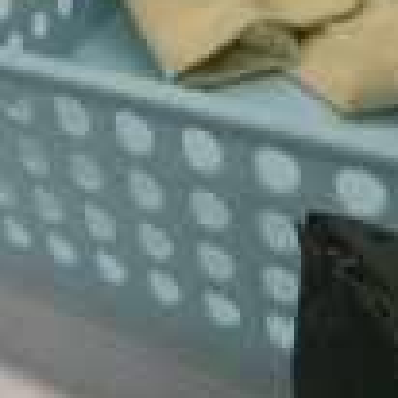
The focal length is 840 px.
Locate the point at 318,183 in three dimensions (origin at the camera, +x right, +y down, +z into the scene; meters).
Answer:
(0.020, -0.003, 0.149)

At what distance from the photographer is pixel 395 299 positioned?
0.272 feet

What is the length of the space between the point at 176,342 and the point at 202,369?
0.42 inches

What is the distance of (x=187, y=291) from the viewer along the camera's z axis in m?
0.192

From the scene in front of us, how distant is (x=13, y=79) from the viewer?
0.551ft

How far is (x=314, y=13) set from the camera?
0.994 feet

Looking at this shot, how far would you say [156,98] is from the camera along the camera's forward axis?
0.152 m

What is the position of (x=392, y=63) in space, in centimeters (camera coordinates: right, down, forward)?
(5.6, -4.0, 26.3)

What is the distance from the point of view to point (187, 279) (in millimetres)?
190

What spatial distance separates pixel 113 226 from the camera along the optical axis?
0.625ft

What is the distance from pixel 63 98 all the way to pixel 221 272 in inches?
1.95

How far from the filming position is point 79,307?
0.222m

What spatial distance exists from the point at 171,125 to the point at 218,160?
0.011m

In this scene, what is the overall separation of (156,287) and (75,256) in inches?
0.95

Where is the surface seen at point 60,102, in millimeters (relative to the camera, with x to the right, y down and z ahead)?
(-29, -20, 169)

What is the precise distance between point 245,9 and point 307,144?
156mm

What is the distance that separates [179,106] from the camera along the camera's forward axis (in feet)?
0.491
